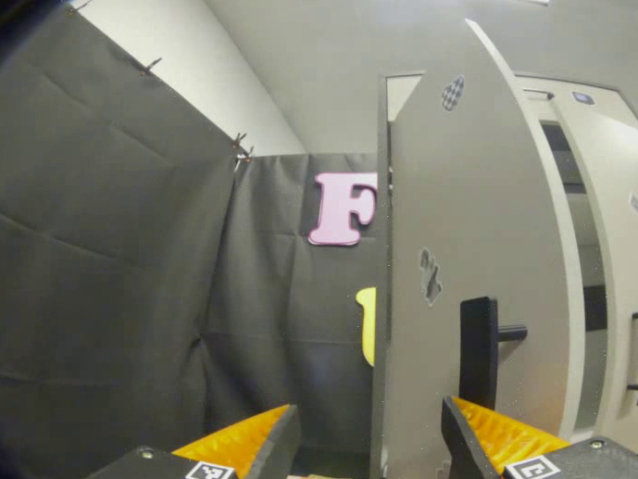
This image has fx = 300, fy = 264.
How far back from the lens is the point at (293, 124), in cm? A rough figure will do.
Roughly 289 cm from the viewpoint.
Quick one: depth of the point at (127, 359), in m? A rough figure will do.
I'd estimate 0.66 m.
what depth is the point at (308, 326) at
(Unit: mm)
Roughly 941 mm from the viewpoint.
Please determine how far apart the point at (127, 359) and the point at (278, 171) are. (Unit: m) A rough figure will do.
About 1.04 m.
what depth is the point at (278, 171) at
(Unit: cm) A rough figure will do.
130 cm or so.
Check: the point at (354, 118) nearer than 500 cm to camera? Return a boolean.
true
